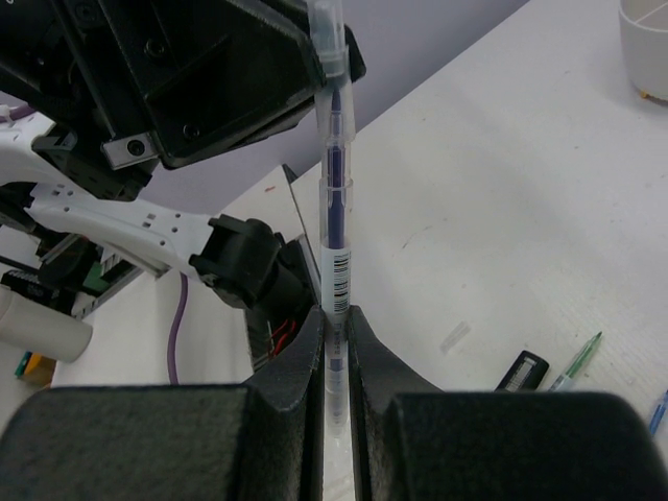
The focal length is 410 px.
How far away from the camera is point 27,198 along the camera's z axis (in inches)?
16.70

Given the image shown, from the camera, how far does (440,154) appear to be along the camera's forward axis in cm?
53.4

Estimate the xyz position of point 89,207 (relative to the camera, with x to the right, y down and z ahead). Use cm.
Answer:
(-26.6, -5.2, 42.8)

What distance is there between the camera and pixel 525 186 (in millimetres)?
439

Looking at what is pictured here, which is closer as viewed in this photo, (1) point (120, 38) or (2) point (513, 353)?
(1) point (120, 38)

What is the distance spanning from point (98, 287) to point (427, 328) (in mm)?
1784

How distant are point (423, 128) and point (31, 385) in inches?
101.85

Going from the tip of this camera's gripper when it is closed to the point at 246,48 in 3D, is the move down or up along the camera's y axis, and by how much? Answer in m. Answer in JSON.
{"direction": "up", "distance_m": 0.073}

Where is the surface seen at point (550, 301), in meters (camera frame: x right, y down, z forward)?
(0.185, 0.039, 0.362)

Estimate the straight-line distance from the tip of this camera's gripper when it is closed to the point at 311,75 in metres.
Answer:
0.081

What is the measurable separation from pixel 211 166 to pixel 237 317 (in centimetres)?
27.3

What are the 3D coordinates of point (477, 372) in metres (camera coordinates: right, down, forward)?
(0.121, 0.103, 0.365)

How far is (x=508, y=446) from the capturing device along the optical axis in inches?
1.25

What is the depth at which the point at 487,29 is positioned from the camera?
2.149 feet

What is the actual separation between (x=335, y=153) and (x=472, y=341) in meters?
0.320

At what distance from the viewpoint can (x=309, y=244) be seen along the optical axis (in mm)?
584

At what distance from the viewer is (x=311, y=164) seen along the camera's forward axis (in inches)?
29.07

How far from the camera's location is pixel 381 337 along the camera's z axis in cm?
44.0

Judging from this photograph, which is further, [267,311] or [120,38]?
[267,311]

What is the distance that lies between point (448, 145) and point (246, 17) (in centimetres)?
47.1

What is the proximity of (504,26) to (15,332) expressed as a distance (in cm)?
94.1

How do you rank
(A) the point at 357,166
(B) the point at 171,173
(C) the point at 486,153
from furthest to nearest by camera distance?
1. (B) the point at 171,173
2. (A) the point at 357,166
3. (C) the point at 486,153

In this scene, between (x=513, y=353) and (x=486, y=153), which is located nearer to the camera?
(x=513, y=353)

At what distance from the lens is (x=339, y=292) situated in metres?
0.133

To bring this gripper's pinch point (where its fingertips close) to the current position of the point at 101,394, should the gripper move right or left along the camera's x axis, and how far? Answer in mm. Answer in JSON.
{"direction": "left", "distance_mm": 19}

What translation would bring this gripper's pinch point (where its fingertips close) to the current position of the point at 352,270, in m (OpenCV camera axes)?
(0.014, 0.000, 0.368)

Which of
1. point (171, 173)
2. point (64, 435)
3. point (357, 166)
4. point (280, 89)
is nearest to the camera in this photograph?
point (64, 435)
